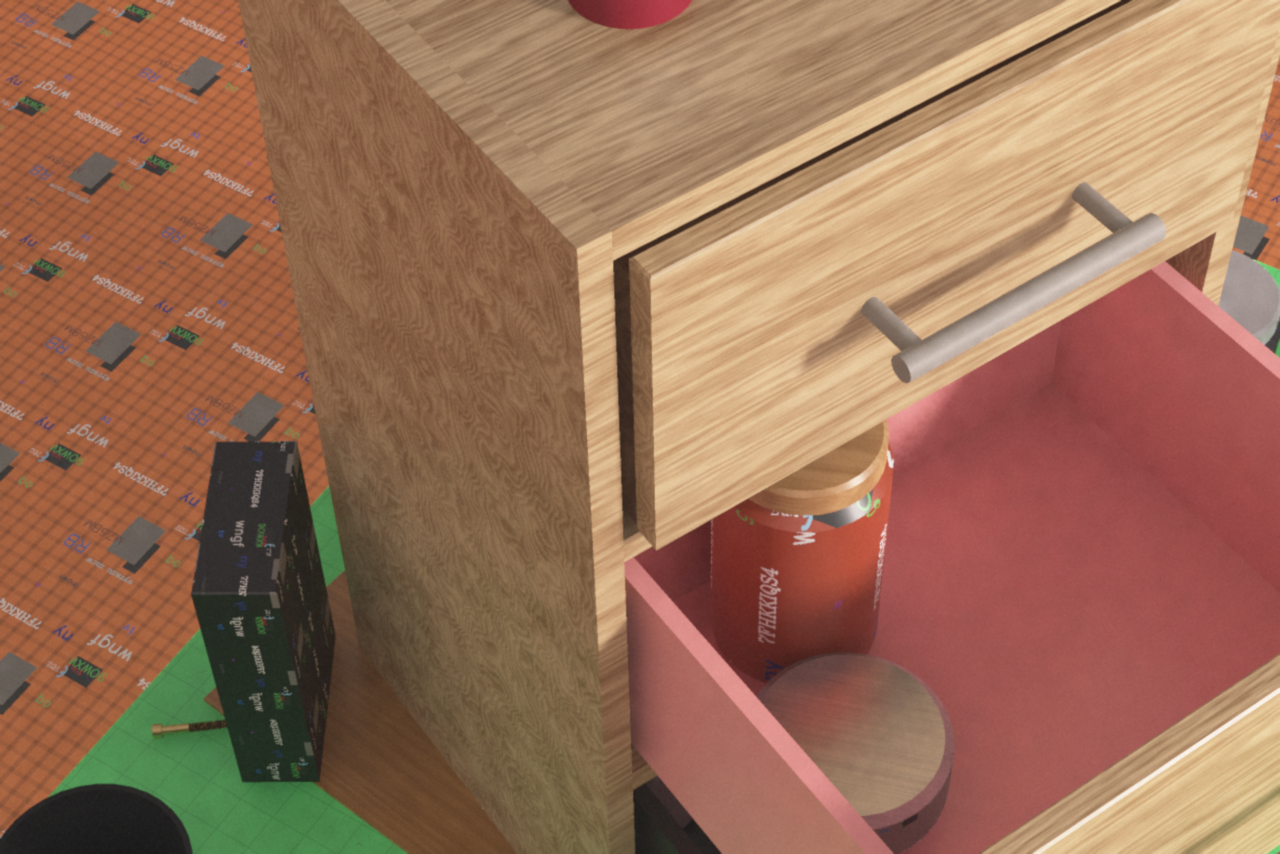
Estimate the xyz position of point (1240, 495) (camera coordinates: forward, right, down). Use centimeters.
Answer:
(103.9, 26.1, 3.0)

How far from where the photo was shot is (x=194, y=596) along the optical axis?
1079 millimetres

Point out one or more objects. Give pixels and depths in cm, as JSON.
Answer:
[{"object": "jar", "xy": [804, 560], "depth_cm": 94.5}, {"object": "can", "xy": [870, 738], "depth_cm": 96.3}]

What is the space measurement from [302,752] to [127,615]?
1.038 metres

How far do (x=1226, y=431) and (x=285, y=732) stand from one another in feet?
1.542

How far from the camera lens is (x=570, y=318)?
78.0 cm

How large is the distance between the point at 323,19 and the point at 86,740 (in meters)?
1.358

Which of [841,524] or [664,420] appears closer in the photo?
[664,420]

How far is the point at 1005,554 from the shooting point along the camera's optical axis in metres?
1.065

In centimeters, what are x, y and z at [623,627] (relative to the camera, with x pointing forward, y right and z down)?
(91.5, -0.6, 7.7)

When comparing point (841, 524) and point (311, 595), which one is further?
point (311, 595)

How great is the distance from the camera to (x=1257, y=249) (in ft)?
8.018

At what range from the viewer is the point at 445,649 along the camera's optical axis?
1.108 metres

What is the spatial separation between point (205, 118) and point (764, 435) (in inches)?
72.54

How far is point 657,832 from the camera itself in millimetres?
1035

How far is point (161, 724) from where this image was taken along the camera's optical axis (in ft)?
4.002

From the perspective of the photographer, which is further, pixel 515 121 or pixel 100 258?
pixel 100 258

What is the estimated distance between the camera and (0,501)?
2.260 meters
